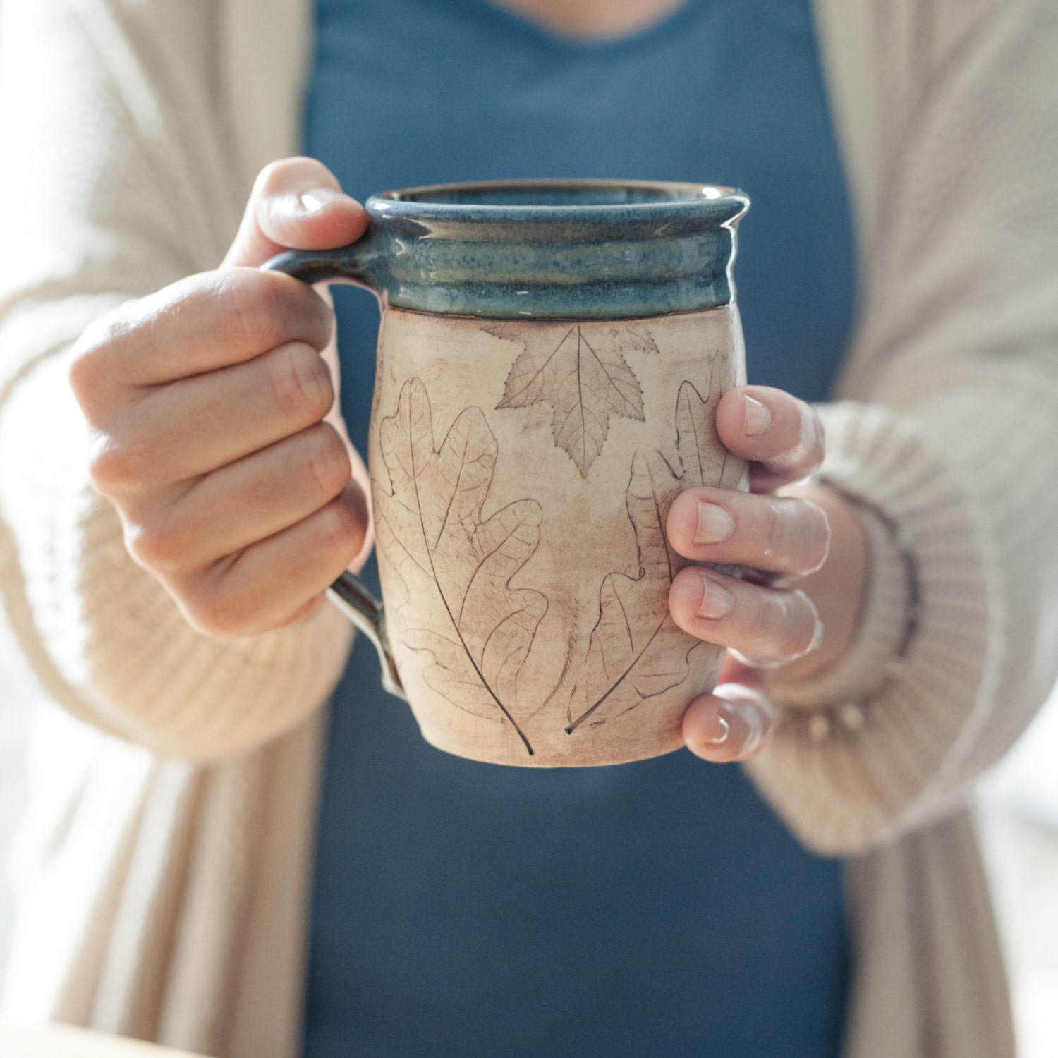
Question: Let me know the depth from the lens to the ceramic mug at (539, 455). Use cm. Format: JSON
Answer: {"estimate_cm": 29.5}

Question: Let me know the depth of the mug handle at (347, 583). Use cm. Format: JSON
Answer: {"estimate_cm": 34.2}

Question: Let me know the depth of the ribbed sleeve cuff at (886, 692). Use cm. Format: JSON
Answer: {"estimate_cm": 43.6}

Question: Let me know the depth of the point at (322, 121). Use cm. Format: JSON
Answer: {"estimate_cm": 52.0}

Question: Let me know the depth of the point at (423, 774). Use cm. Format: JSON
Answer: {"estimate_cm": 53.1}

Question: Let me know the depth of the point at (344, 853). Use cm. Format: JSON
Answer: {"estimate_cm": 53.1}

